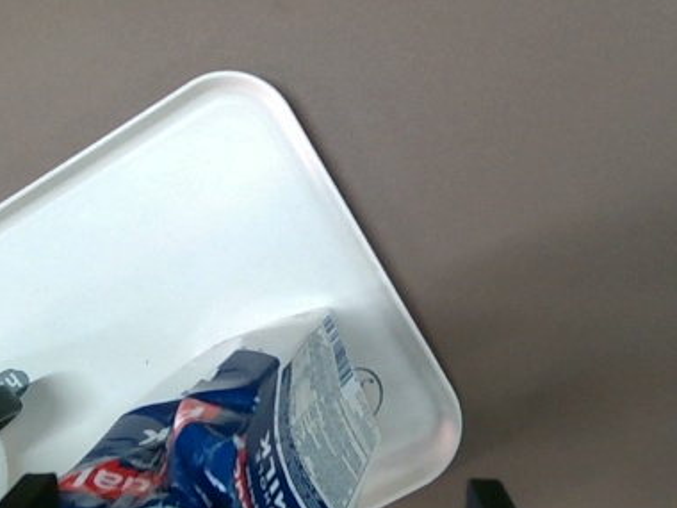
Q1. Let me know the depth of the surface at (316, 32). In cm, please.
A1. 32.8

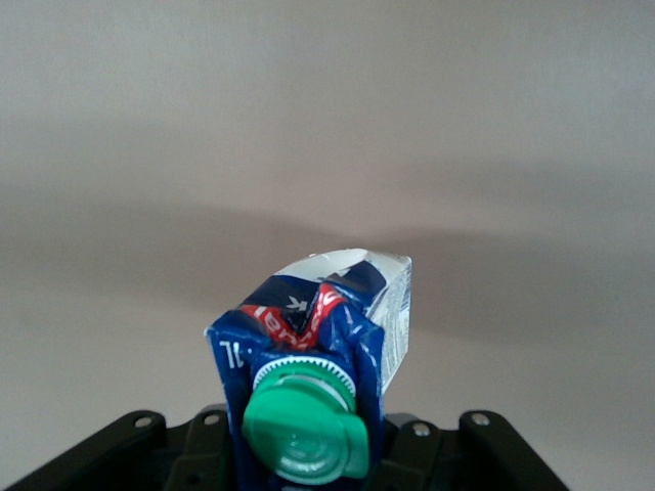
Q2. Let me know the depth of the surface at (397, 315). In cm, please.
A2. 29.4

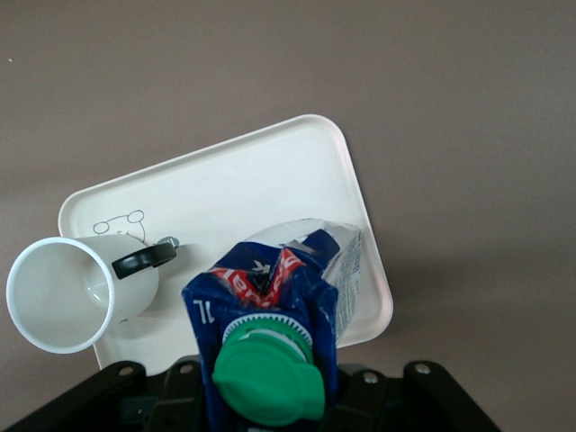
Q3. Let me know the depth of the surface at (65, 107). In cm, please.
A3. 37.3

